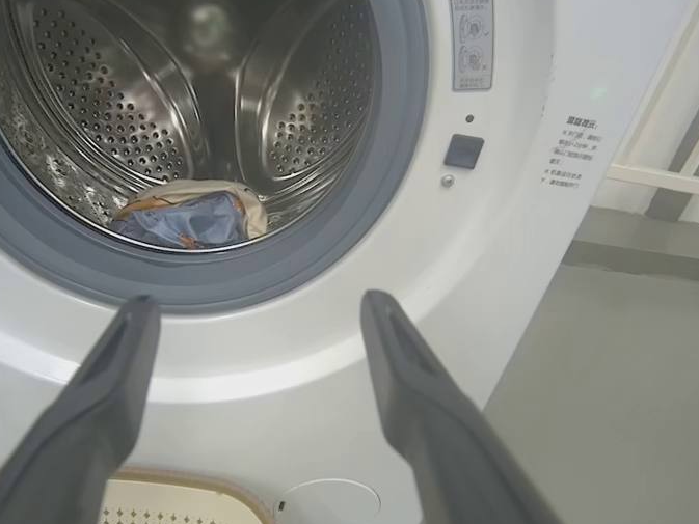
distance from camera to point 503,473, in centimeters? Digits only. 6.8
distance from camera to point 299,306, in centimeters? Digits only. 39.9
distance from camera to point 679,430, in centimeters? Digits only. 84.9
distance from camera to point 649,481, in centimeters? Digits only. 74.4
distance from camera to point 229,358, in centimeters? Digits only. 41.3
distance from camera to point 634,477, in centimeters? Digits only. 74.2
